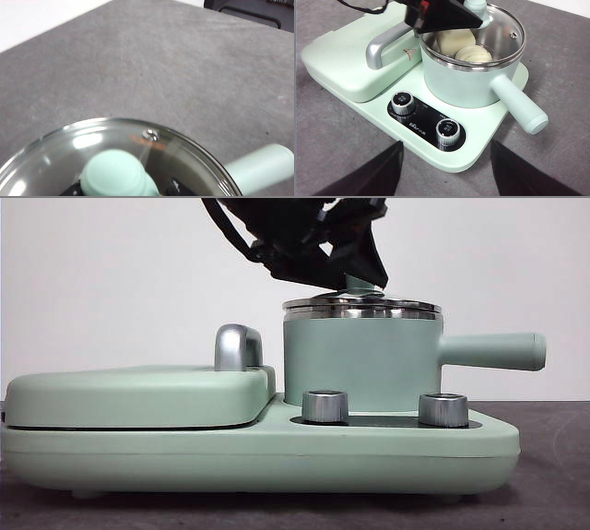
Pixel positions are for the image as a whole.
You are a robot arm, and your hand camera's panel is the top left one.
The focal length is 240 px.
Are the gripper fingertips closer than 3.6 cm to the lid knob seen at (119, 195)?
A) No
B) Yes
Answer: B) Yes
